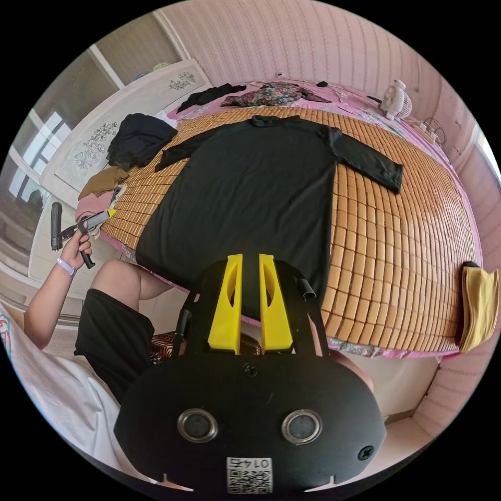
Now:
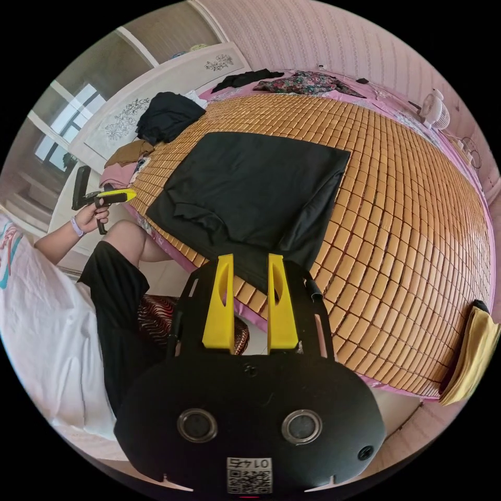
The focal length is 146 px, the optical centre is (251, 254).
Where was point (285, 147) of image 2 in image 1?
[270, 161]
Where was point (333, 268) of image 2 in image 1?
[339, 263]
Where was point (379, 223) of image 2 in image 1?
[366, 217]
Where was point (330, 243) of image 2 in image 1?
[331, 243]
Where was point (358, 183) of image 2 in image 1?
[340, 185]
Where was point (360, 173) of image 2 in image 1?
[340, 176]
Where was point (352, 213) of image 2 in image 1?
[343, 212]
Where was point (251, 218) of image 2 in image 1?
[257, 232]
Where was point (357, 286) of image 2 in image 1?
[362, 273]
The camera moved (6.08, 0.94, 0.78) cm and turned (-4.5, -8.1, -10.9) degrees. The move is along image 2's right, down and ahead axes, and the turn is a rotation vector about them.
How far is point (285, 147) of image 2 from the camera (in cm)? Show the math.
In image 1: (270, 161)
Lens distortion: too large to triangulate
Estimated depth ≈ 29.8 cm
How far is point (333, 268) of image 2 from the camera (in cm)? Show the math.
In image 1: (339, 263)
Lens distortion: too large to triangulate
Estimated depth ≈ 20.6 cm
